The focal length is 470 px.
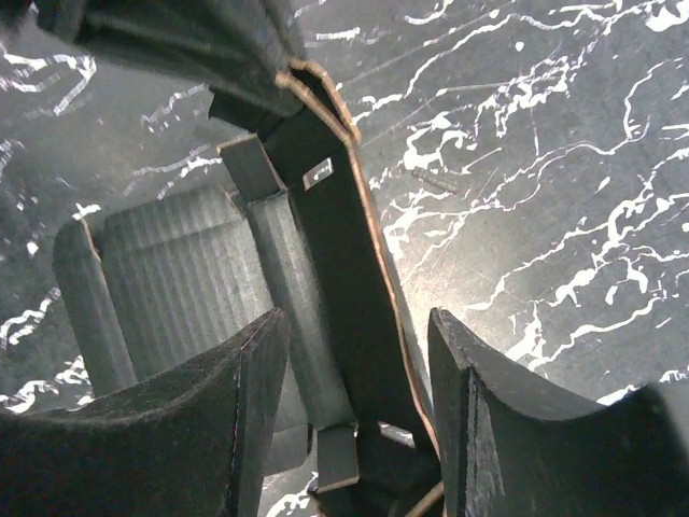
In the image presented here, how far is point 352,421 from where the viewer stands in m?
0.226

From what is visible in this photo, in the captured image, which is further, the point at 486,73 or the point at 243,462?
the point at 486,73

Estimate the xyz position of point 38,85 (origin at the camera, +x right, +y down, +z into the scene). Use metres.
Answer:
(-0.181, -0.102, 0.289)

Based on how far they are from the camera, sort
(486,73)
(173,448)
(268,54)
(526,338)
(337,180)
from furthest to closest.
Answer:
1. (486,73)
2. (526,338)
3. (337,180)
4. (268,54)
5. (173,448)

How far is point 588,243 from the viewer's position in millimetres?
273

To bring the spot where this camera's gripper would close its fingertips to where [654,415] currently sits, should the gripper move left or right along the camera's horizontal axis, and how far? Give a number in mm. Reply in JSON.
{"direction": "right", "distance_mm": 20}

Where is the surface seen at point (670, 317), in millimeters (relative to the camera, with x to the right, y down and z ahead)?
(198, 36, 266)

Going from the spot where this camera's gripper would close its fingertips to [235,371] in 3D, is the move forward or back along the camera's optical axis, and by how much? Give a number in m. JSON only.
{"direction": "back", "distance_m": 0.052}

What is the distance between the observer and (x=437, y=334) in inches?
4.77

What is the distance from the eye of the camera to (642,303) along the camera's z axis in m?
0.268

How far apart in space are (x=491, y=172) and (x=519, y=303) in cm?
8.1

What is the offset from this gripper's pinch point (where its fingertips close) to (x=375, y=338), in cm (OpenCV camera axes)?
(0.9, 1.4, 4.2)

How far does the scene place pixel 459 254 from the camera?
0.896ft

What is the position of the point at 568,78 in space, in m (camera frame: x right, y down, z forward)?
(0.143, -0.115, 0.287)

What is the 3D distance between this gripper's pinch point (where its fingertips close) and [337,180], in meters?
0.059

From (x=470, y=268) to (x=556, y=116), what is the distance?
0.112m

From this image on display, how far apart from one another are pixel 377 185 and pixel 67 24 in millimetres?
173

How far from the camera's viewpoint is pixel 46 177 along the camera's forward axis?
0.925 ft

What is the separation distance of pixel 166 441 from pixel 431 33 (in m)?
0.293

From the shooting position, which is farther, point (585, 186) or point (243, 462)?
point (585, 186)

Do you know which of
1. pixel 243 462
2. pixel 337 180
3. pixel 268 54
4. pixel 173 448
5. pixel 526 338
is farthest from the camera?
pixel 526 338

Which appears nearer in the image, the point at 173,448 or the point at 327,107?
the point at 173,448

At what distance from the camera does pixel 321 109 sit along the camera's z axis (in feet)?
0.571

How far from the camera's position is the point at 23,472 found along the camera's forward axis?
0.145 ft

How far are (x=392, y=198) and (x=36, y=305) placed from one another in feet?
0.690

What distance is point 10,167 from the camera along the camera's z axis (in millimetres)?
283

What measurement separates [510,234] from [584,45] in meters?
0.135
